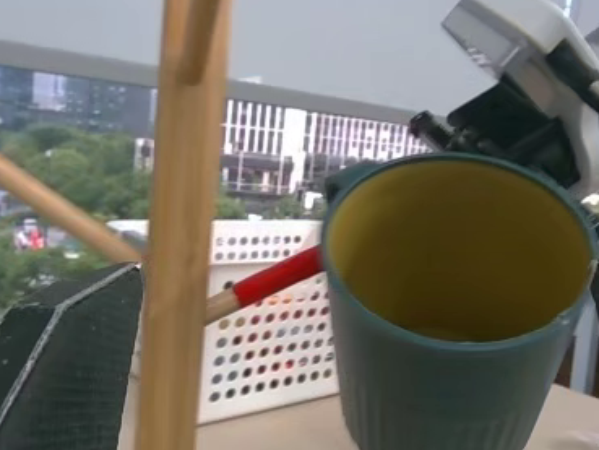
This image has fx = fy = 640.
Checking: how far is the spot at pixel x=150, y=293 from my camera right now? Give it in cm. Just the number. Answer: 21
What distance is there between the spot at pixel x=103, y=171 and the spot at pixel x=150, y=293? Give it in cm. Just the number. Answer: 67
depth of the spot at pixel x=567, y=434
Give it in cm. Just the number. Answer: 54
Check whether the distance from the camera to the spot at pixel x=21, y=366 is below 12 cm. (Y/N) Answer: Y
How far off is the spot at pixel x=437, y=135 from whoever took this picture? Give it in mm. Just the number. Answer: 271
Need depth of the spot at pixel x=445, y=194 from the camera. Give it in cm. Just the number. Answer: 20
